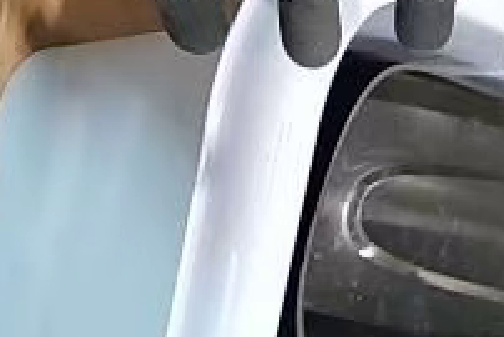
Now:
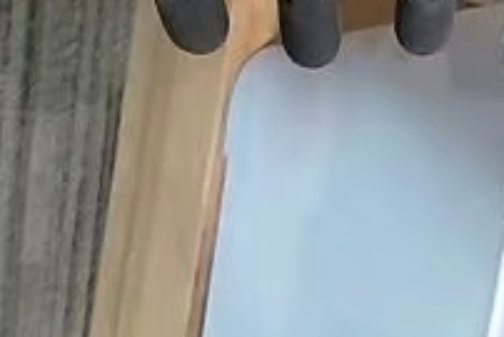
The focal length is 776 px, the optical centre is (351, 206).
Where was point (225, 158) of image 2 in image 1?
out of view
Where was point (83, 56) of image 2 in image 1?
out of view
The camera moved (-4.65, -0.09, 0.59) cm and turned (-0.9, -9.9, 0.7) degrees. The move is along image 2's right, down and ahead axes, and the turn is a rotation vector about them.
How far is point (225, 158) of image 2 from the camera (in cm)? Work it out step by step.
Match in image 1: out of view, so can't triangulate
Estimated depth ~ 45.3 cm
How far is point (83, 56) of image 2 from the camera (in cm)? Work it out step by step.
Match in image 1: out of view, so can't triangulate
Estimated depth ~ 57.0 cm
